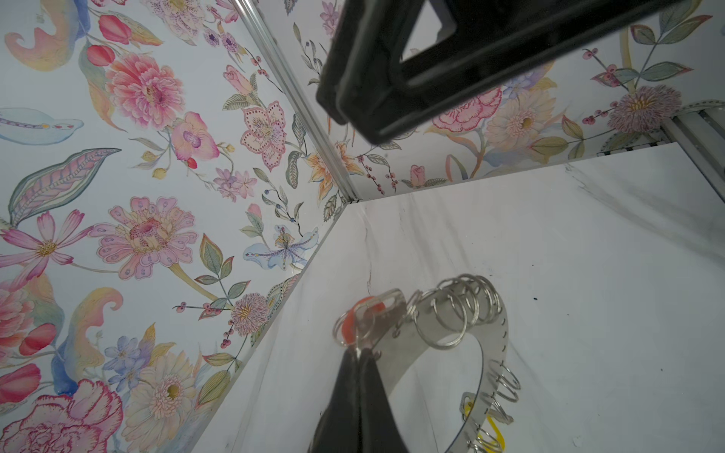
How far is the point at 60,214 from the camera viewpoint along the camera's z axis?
1.275 feet

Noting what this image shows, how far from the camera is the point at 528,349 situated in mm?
308

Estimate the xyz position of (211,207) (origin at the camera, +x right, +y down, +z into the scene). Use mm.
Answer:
(-327, -27, 565)

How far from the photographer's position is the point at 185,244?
1.703 ft

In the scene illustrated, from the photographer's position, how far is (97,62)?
434mm

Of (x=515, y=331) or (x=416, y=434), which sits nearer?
(x=416, y=434)

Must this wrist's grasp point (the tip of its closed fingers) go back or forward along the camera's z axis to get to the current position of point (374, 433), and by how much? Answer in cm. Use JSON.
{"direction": "back", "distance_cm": 3.4}

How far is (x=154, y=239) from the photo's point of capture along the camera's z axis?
47.9cm

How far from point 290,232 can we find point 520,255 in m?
0.556

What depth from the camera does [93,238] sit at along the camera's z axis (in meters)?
0.415

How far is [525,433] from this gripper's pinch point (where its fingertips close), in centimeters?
28.0

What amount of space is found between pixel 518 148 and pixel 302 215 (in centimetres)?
58.9

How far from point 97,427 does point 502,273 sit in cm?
66.9

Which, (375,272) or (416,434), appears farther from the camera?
(375,272)

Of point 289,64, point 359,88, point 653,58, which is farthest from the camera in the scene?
point 289,64

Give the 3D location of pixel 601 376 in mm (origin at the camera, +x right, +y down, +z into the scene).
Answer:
(250, 151, 261)

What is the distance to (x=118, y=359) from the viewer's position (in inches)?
16.63

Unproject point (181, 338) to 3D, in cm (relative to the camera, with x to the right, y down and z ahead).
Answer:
(-34.4, 21.6, 49.5)

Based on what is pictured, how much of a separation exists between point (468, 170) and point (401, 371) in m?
0.670

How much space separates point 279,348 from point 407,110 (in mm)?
548

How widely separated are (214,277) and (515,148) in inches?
29.21

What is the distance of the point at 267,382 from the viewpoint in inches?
18.33

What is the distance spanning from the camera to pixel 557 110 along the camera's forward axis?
20.56 inches

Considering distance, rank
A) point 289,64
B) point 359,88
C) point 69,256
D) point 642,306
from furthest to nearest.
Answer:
point 289,64 > point 69,256 > point 642,306 > point 359,88

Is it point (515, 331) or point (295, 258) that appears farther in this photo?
point (295, 258)

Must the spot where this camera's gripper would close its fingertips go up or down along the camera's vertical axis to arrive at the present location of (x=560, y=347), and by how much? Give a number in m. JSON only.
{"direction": "down", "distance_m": 0.088}

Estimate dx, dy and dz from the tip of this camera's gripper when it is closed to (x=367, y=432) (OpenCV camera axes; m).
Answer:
(0.003, -0.004, -0.034)
